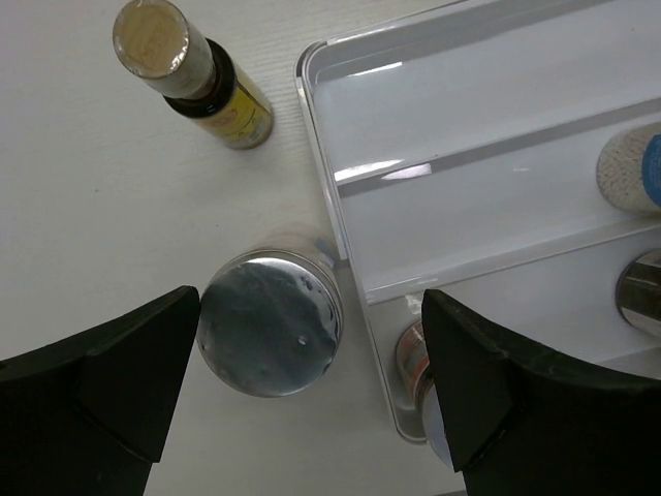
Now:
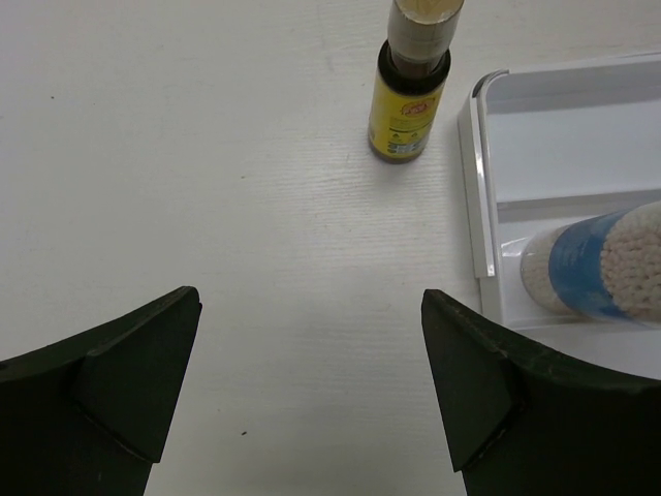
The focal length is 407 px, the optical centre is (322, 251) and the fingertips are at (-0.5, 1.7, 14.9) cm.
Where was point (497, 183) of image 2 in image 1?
[335, 164]
